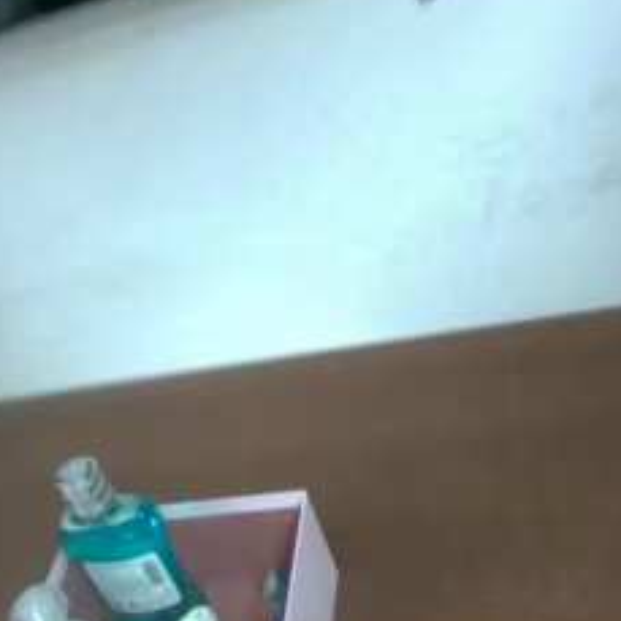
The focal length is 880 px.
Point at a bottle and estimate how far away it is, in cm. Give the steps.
Pixel: (112, 524)
Endpoints: (85, 567), (159, 516)
Size in the image = sqrt((159 - 85)**2 + (567 - 516)**2) = 90 px
Actual size ~ 6.6 cm
Distance from the camera = focal length * actual size / size in the image = 880 * 6.6 / 90 = 64.5 cm
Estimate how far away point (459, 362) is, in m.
0.85
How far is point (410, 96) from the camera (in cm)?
76.6
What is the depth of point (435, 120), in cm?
77.3
